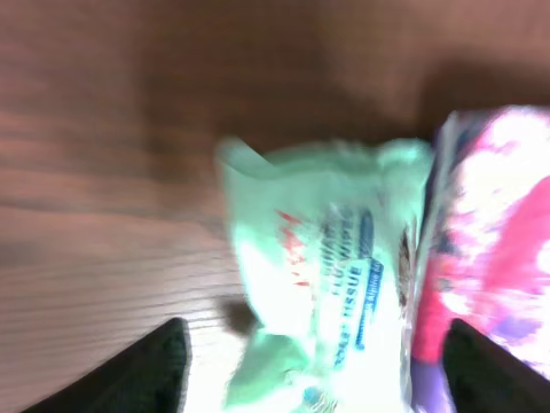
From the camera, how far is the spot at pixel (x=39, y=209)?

Roughly 0.140 metres from the viewpoint.

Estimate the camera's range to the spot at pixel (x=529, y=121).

Approximately 0.109 metres.

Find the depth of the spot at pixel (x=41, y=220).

Somewhere near 0.141 metres.

